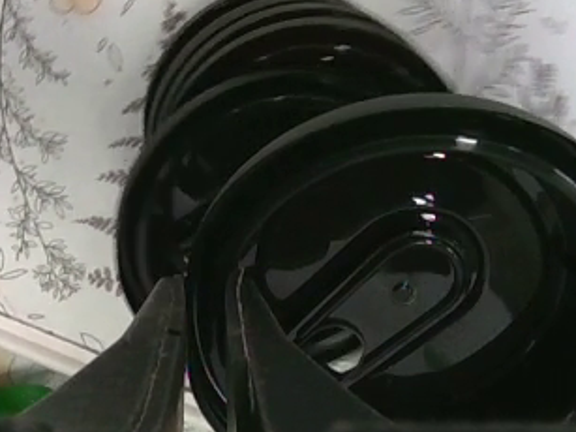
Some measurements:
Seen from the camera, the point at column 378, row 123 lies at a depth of 136mm.
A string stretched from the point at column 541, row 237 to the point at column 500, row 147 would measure 29mm.
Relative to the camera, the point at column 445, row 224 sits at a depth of 154mm.
